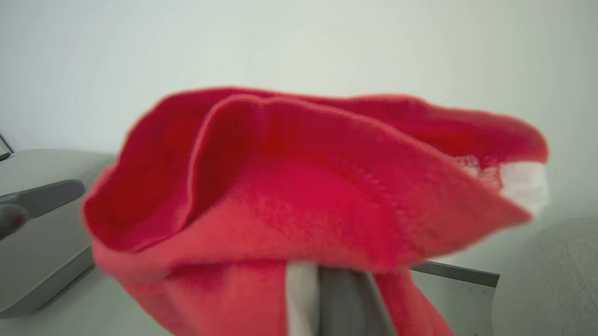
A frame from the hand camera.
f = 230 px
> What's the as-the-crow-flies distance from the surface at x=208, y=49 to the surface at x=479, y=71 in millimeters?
The distance is about 488 mm.
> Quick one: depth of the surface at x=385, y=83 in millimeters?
Roughly 390 mm from the viewpoint.
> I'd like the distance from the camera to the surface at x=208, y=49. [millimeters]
Estimated at 473 mm.
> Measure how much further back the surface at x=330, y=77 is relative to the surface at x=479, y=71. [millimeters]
That's about 107 mm.
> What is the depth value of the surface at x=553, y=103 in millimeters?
The camera is 296 mm from the surface at x=553, y=103.
